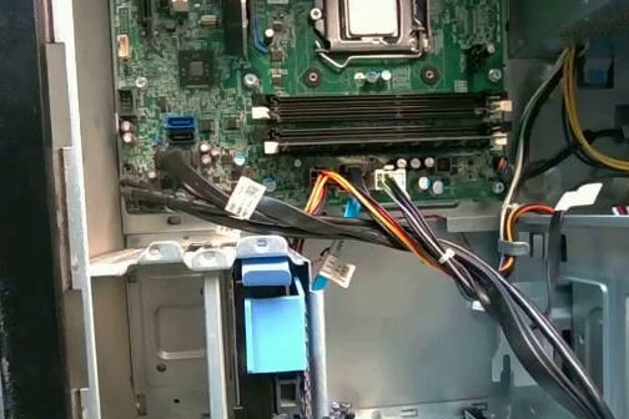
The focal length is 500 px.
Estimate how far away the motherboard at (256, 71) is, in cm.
31.5
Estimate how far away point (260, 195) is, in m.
0.236
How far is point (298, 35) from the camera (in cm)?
30.6
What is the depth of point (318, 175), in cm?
28.4
